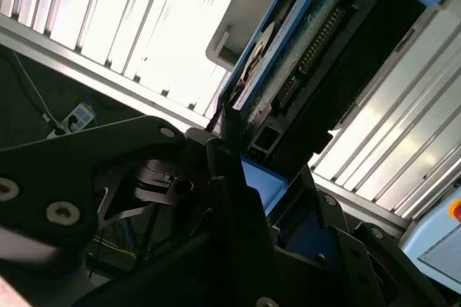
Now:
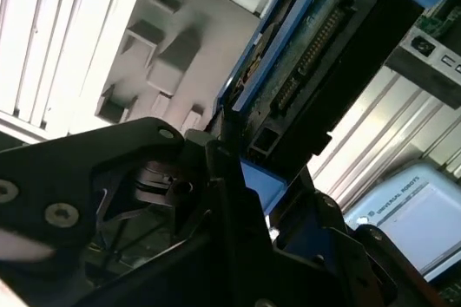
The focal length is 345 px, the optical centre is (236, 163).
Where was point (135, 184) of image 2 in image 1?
on the gripper
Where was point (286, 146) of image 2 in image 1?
moved
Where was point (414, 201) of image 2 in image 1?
out of view
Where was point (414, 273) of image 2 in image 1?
on the gripper
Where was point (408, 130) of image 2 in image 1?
out of view
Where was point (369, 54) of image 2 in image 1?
on the gripper
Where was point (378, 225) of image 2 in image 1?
out of view
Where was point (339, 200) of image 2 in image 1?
[455, 165]
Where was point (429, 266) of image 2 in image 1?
out of view
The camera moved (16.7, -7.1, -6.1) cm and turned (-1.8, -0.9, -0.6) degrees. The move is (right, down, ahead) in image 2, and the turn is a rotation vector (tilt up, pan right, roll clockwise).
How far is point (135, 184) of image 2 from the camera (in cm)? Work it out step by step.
Same point in image 1: it moves with the camera, so can't triangulate
Depth by eye ≈ 10.8 cm
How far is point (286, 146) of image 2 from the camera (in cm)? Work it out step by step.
Same point in image 1: it moved, so can't triangulate
Depth by eye ≈ 12.5 cm
